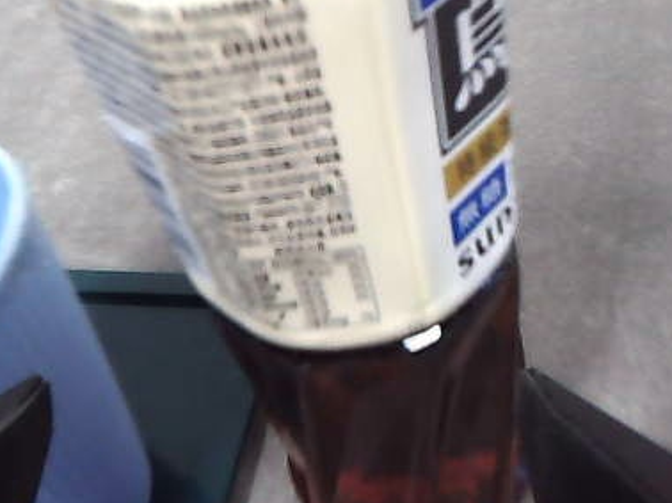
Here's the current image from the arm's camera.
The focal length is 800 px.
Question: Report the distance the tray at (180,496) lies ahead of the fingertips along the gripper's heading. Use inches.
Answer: The forward offset of the tray at (180,496) from the gripper's fingertips along the gripper's pointing direction is 3.1 in.

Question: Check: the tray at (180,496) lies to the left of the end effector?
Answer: Yes.

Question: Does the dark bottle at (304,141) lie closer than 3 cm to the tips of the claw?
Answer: No.

